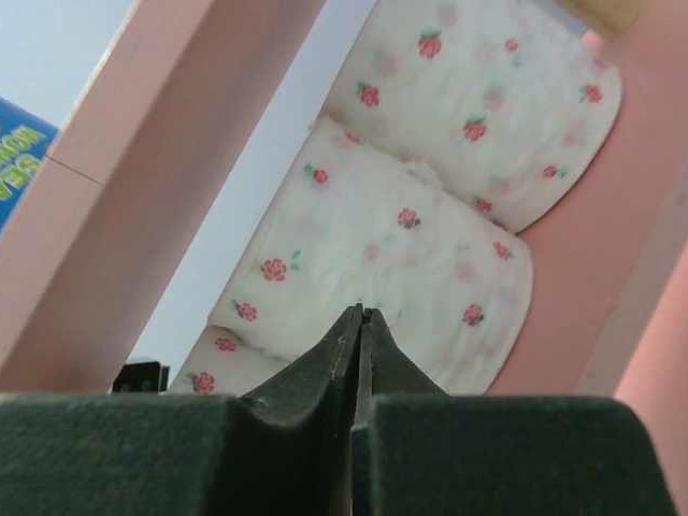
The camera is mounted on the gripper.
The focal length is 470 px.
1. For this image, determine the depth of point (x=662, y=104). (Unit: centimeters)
17.3 cm
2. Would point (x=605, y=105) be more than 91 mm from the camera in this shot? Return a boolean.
True
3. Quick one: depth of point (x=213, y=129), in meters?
0.189 m
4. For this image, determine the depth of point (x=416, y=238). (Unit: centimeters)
18.3 cm
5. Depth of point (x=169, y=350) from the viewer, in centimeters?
67.3 cm
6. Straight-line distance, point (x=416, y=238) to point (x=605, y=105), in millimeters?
108 mm
